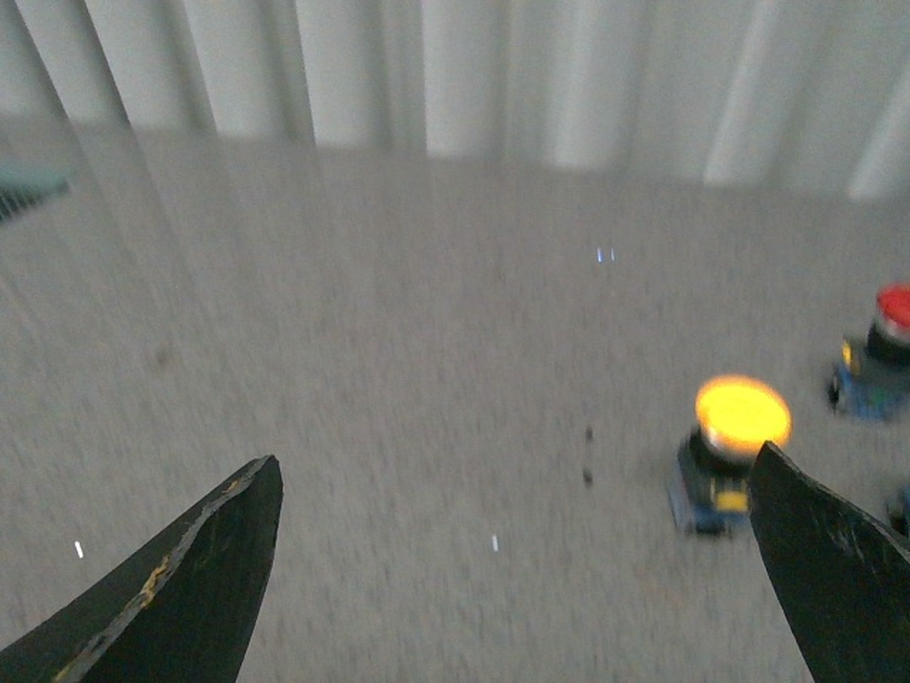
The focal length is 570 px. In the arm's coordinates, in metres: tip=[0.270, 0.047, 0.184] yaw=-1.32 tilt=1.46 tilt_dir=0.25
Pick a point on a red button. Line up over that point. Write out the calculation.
Red button: at (892, 299)
Spot straight below the gripper: below the picture
Gap right in the picture ≈ 0.227 m
Gap up in the picture ≈ 0.190 m
Picture right, in the arm's axes = (cos(yaw), sin(yaw)) = (cos(-1.32), sin(-1.32)) = (0.248, -0.969)
Picture up, in the arm's axes = (-sin(yaw), cos(yaw)) = (0.969, 0.248)
Move = gap right × picture right + gap up × picture up = 0.227 × (0.248, -0.969) + 0.190 × (0.969, 0.248) = (0.240, -0.173) m
New position = tip + move = (0.270, 0.047) + (0.240, -0.173) = (0.510, -0.126) m
Length of the move = √(0.240² + (-0.173)²) = 0.296 m
Already lined up (within 0.02 m)? 0.296 ≥ 0.02, so no
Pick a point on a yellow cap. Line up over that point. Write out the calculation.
Yellow cap: at (741, 413)
Spot straight below the gripper: below the picture
Gap right in the picture ≈ 0.113 m
Gap up in the picture ≈ 0.108 m
Picture right, in the arm's axes = (cos(yaw), sin(yaw)) = (cos(-1.32), sin(-1.32)) = (0.248, -0.969)
Picture up, in the arm's axes = (-sin(yaw), cos(yaw)) = (0.969, 0.248)
Move = gap right × picture right + gap up × picture up = 0.113 × (0.248, -0.969) + 0.108 × (0.969, 0.248) = (0.133, -0.083) m
New position = tip + move = (0.270, 0.047) + (0.133, -0.083) = (0.403, -0.036) m
Length of the move = √(0.133² + (-0.083)²) = 0.157 m
Already lined up (within 0.02 m)? 0.157 ≥ 0.02, so no
